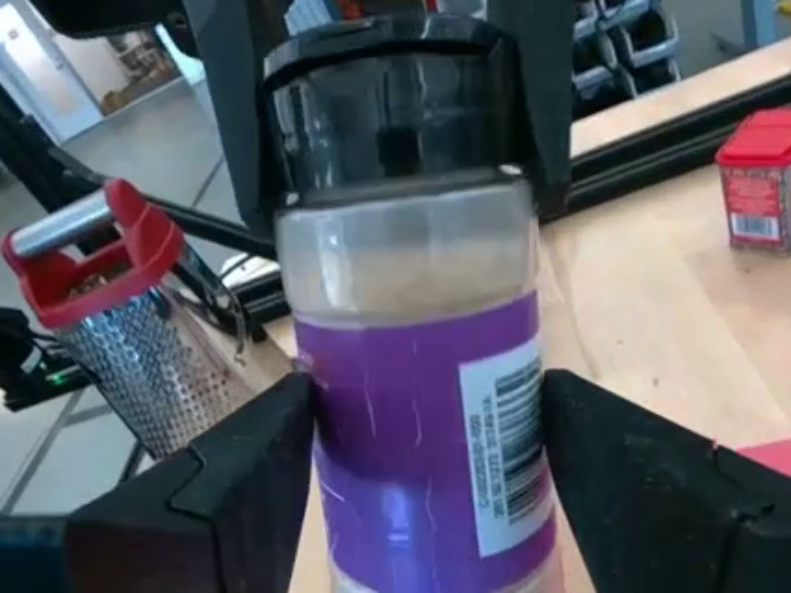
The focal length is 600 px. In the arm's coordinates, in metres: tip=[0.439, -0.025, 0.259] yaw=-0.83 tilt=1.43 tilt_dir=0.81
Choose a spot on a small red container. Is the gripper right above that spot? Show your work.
Small red container: pixel (775, 175)
Where the gripper would land: (424, 393)
Gap right in the picture ≈ 0.204 m
Gap up in the picture ≈ 0.288 m
Picture right, in the arm's axes = (cos(yaw), sin(yaw)) = (cos(-0.83), sin(-0.83)) = (0.675, -0.738)
Picture up, in the arm's axes = (-sin(yaw), cos(yaw)) = (0.738, 0.675)
Move = gap right × picture right + gap up × picture up = 0.204 × (0.675, -0.738) + 0.288 × (0.738, 0.675) = (0.350, 0.044) m
New position = tip + move = (0.439, -0.025) + (0.350, 0.044) = (0.789, 0.019) m
Length of the move = √(0.350² + 0.044²) = 0.353 m
Lined up (within 0.02 m)? 0.353 ≥ 0.02, so no
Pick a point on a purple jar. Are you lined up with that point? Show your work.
Purple jar: pixel (409, 400)
Where the gripper would land: (424, 393)
Gap right in the picture ≈ 0.001 m
Gap up in the picture ≈ -0.015 m
Picture right, in the arm's axes = (cos(yaw), sin(yaw)) = (cos(-0.83), sin(-0.83)) = (0.675, -0.738)
Picture up, in the arm's axes = (-sin(yaw), cos(yaw)) = (0.738, 0.675)
Move = gap right × picture right + gap up × picture up = 0.001 × (0.675, -0.738) + (-0.015) × (0.738, 0.675) = (-0.010, -0.011) m
New position = tip + move = (0.439, -0.025) + (-0.010, -0.011) = (0.429, -0.036) m
Length of the move = √((-0.010)² + (-0.011)²) = 0.015 m
Lined up (within 0.02 m)? 0.015 < 0.02, so yes
